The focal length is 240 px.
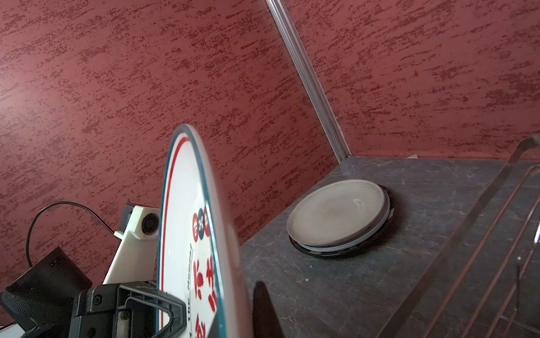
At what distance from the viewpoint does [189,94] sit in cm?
63.4

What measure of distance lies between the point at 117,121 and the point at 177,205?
50.6 cm

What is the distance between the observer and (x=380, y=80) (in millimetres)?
619

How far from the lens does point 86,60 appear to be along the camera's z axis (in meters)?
0.520

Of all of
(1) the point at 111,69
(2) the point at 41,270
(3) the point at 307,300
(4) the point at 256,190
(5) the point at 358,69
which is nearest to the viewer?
(2) the point at 41,270

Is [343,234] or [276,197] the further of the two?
[276,197]

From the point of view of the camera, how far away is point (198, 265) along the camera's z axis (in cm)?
15.7

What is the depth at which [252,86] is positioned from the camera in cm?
71.6

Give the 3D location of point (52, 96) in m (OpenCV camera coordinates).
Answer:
(-0.503, -0.157, 0.495)

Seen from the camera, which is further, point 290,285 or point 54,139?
point 54,139

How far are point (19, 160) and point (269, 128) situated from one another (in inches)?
24.83

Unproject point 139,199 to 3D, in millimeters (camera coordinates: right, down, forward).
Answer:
(-341, 75, 594)

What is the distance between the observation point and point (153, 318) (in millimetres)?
211

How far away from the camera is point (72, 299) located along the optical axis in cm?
23.6

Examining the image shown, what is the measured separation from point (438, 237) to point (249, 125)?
49.9 cm

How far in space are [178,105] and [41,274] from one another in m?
0.479

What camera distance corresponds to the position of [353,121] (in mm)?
766
